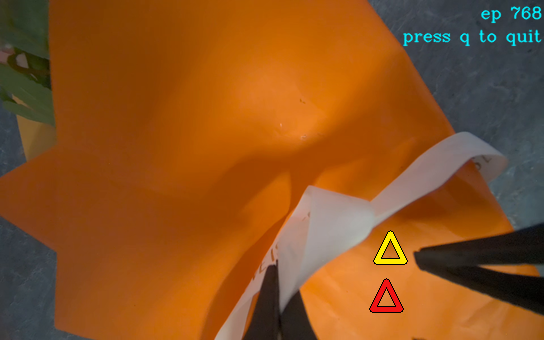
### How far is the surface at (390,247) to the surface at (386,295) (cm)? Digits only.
3.1

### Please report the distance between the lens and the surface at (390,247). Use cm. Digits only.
12.6

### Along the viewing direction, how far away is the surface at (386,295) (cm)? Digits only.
12.8

